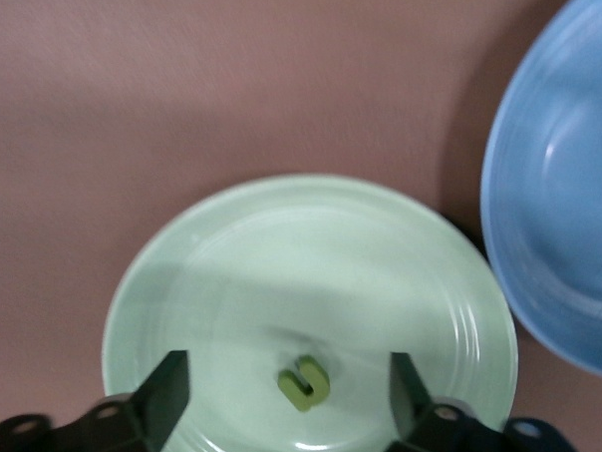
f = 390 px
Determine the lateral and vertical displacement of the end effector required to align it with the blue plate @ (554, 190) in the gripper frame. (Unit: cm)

12.7 centimeters to the right, 8.0 centimeters up

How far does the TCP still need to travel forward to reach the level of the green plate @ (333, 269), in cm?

around 3.4 centimeters

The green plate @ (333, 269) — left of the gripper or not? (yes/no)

no

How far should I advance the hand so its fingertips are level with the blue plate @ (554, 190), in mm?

around 28 millimeters

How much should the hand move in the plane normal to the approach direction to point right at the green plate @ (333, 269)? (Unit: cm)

2.0 centimeters to the right, 4.0 centimeters up

